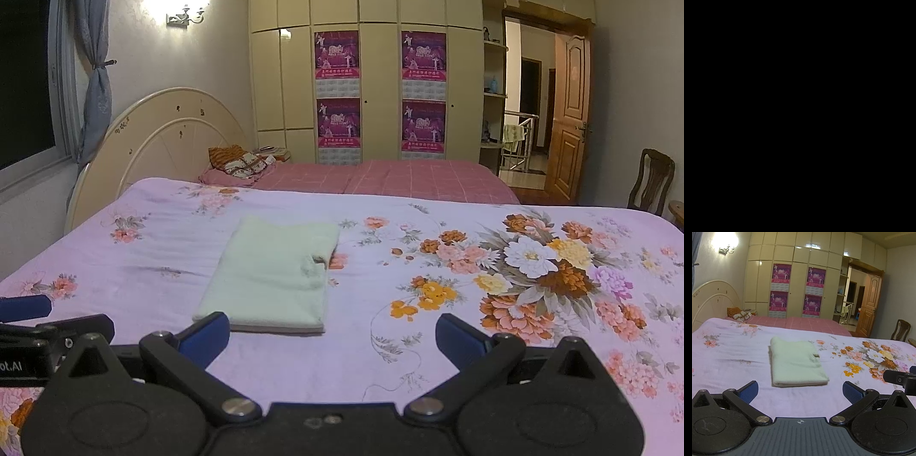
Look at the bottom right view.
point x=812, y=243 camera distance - 2154 mm
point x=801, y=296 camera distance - 2685 mm
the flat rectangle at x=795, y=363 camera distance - 468 mm
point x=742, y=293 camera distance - 2379 mm
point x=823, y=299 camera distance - 2785 mm
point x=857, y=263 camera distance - 2661 mm
